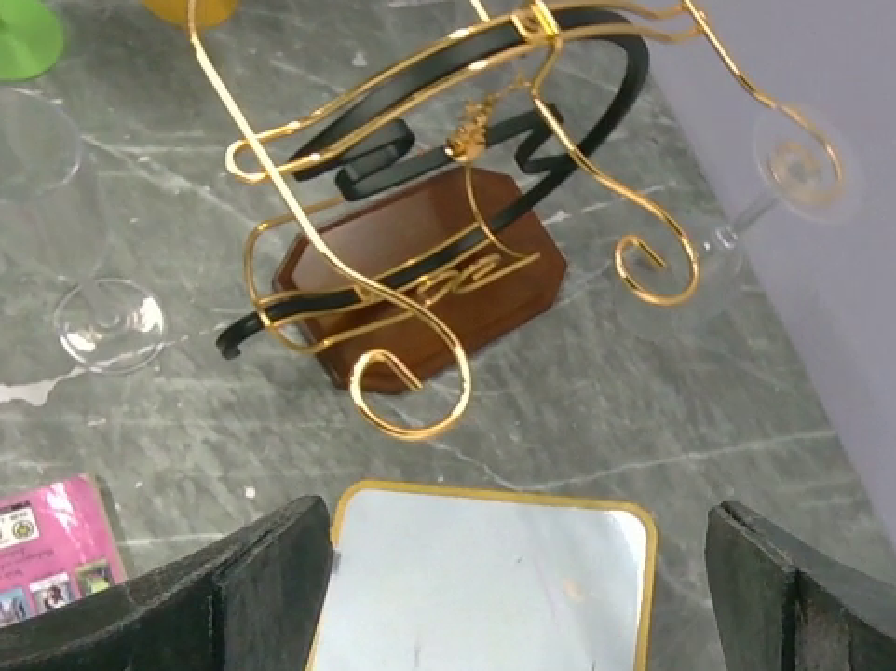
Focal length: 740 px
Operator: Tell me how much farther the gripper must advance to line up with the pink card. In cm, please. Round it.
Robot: 13 cm along the approach axis.
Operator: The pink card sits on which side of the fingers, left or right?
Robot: Easy: left.
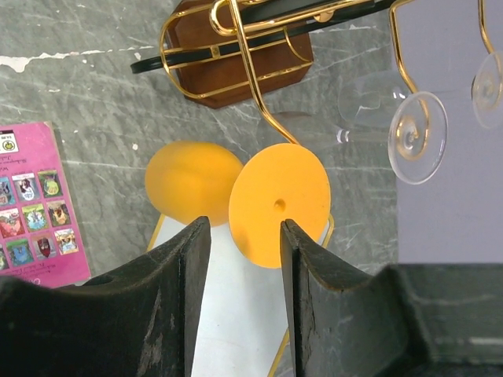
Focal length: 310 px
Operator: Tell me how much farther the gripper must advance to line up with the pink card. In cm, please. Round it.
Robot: 9 cm along the approach axis.
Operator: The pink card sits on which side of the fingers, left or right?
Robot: Easy: left.
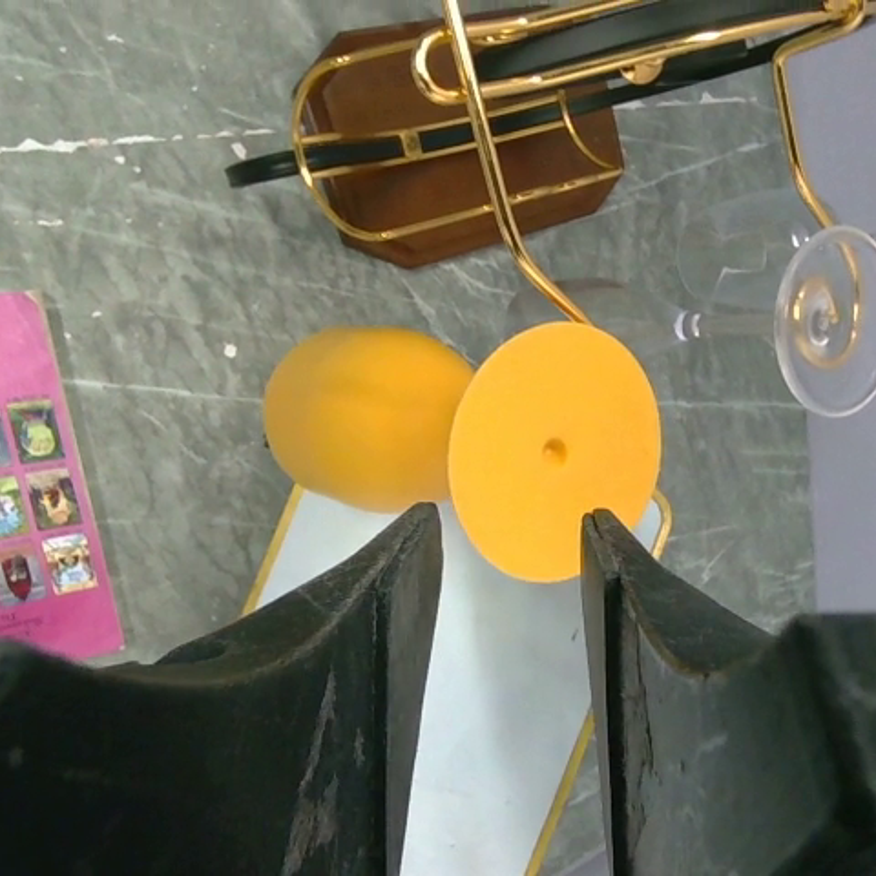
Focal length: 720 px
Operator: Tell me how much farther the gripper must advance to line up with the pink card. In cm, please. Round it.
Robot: 10 cm along the approach axis.
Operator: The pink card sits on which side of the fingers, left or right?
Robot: Easy: left.
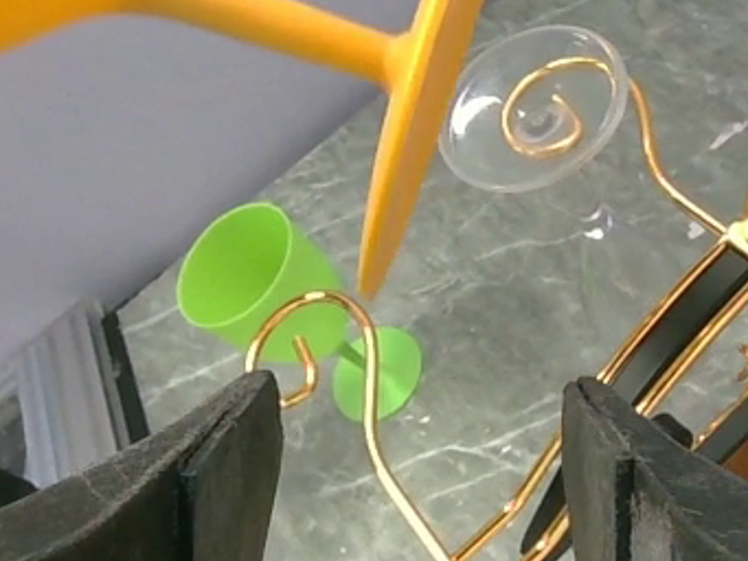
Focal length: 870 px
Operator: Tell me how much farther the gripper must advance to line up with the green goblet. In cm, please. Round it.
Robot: 28 cm along the approach axis.
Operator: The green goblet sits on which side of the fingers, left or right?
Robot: Easy: left.
